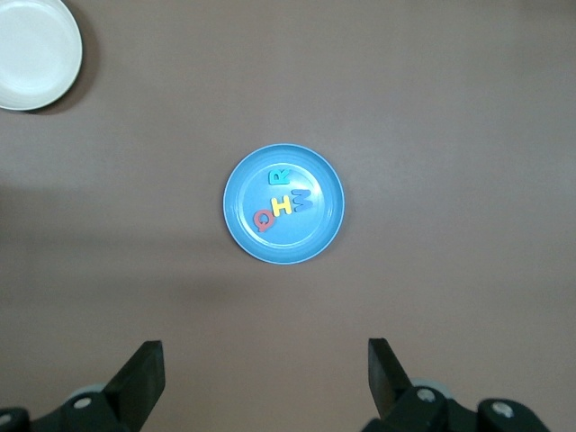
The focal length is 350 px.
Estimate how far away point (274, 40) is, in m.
0.580
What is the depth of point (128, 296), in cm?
59.3
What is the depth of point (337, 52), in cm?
58.5
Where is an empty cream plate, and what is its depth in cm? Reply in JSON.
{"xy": [31, 54], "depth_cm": 56.0}
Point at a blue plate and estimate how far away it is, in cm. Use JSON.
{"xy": [243, 229], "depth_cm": 58.2}
